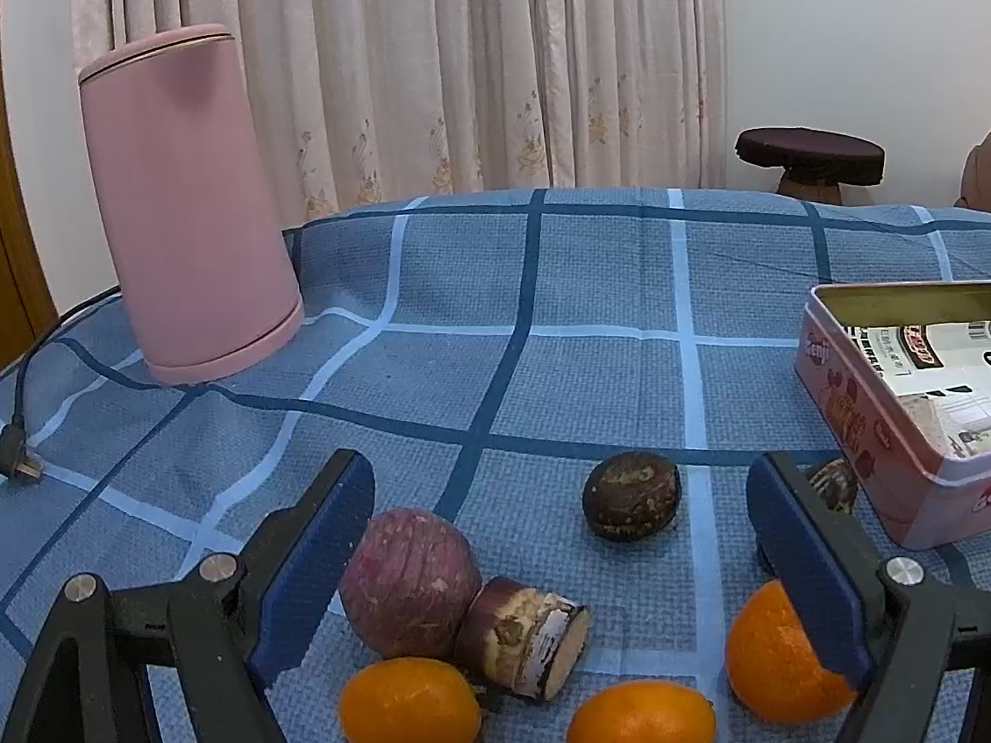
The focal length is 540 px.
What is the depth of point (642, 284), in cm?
36.0
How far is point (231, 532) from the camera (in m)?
0.19
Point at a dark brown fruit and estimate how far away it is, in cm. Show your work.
Position in the image: (630, 494)
Edge pixels: (581, 500), (681, 494)
Apparent size = √((681 − 581)² + (500 − 494)²) = 100 px
Real size ≈ 3.7 cm
Depth = focal length × real size ÷ apparent size = 540 × 3.7 ÷ 100 = 20.0 cm
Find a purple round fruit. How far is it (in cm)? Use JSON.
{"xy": [408, 583], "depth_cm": 13.3}
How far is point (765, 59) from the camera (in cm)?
222.8
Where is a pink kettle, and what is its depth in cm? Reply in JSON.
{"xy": [187, 207], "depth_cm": 27.2}
